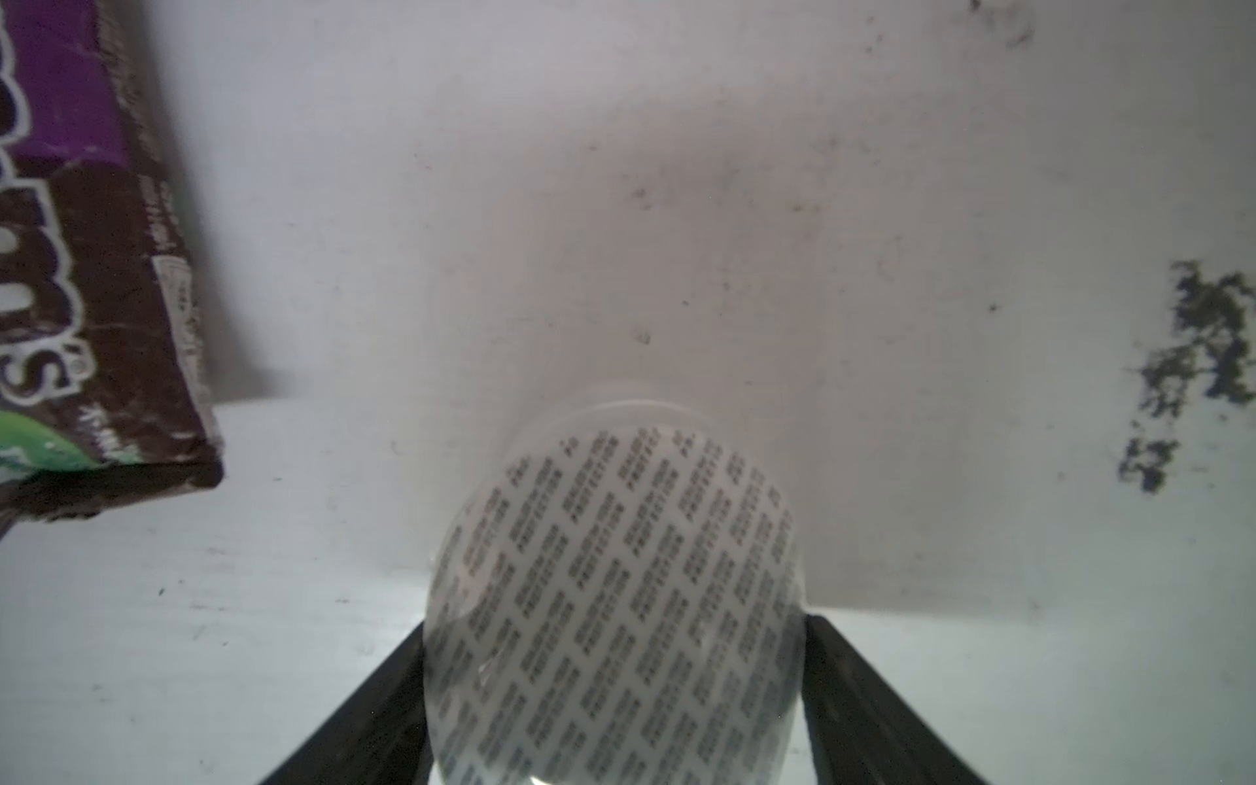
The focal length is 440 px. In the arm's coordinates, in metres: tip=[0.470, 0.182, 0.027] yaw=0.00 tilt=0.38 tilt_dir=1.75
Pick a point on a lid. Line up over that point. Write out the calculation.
Lid: at (619, 611)
Spot straight below the gripper: (627, 638)
Error right in the image: about 0.000 m
Error up in the image: about 0.017 m
Image right, in the arm's axes = (cos(yaw), sin(yaw)) = (cos(0.00), sin(0.00)) = (1.000, 0.000)
Image up, in the arm's axes = (-sin(yaw), cos(yaw)) = (0.000, 1.000)
Move = error right * image right + error up * image up = 0.000 * (1.000, 0.000) + 0.017 * (0.000, 1.000) = (0.000, 0.017) m
Target = tip + move = (0.470, 0.182) + (0.000, 0.017) = (0.470, 0.199) m
Distance to move = sqrt(0.000^2 + 0.017^2) = 0.017 m
Lined up before moving (within 0.02 m)? 0.017 < 0.02, so yes
